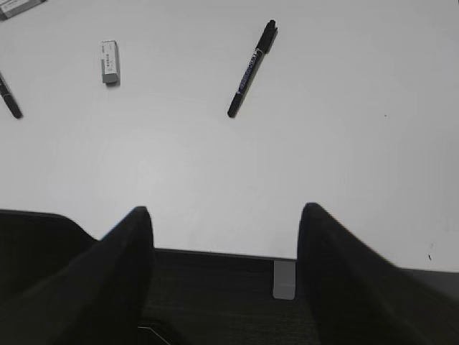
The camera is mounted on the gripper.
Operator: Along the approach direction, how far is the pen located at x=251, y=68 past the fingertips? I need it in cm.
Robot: 29.1 centimetres
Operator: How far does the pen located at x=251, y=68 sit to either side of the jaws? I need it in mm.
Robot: right: 32 millimetres
